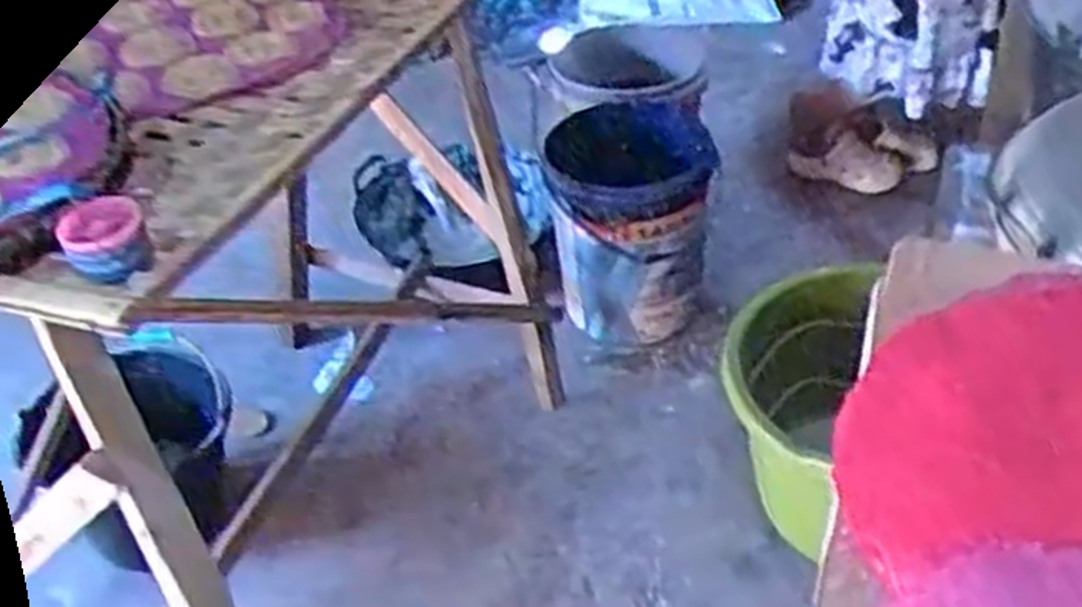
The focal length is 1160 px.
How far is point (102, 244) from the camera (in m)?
0.919
